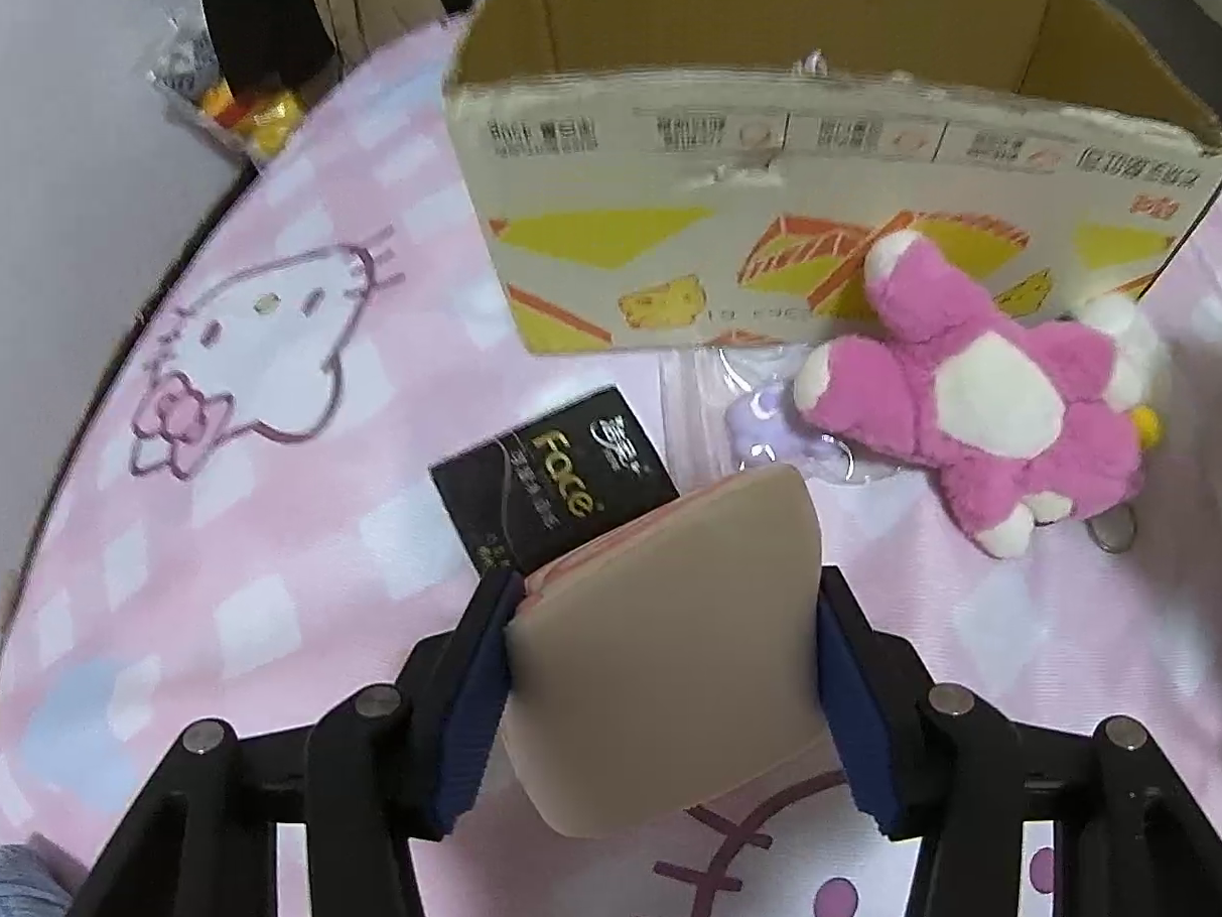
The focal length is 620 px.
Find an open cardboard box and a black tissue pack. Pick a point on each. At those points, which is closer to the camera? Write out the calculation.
Open cardboard box: pixel (832, 208), depth ≈ 15.7 cm
Black tissue pack: pixel (556, 465), depth ≈ 17.9 cm
Comparison: 15.7 < 17.9
Closer: open cardboard box
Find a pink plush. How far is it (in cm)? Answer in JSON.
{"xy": [974, 408], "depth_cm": 16.1}
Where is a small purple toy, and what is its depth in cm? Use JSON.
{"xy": [762, 417], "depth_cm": 20.5}
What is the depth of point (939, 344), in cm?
15.9
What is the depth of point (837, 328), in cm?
20.7
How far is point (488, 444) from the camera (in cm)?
17.9
